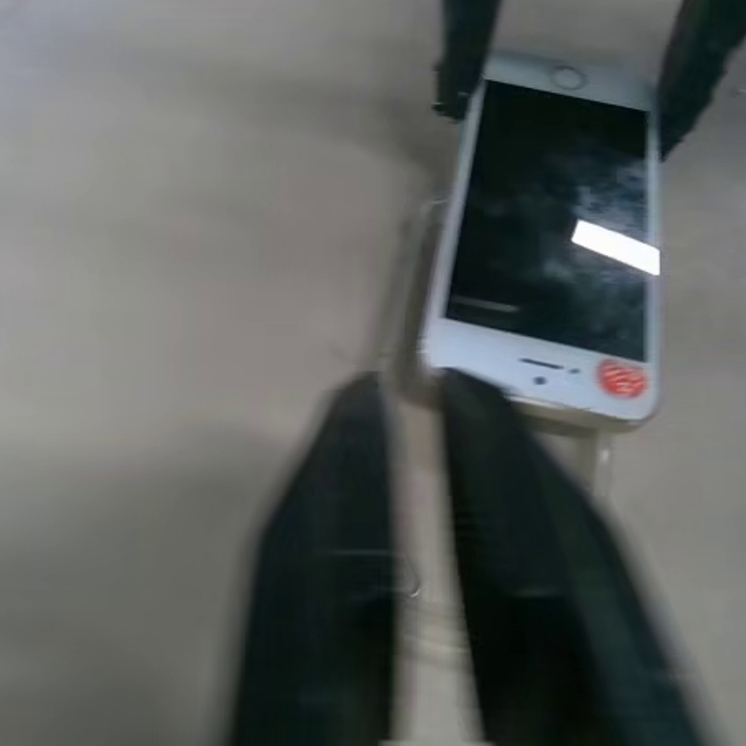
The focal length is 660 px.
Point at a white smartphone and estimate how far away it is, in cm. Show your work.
Position in the image: (544, 289)
Opposite edges: (444, 221), (658, 256)
Span in pixels = √((658 − 444)² + (256 − 221)²) = 217 px
True span ≈ 5.6 cm
Depth = focal length × true span ÷ span in pixels = 660 × 5.6 ÷ 217 = 17.0 cm
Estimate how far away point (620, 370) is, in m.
0.154
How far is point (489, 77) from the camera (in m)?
0.196
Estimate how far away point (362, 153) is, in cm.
21.6
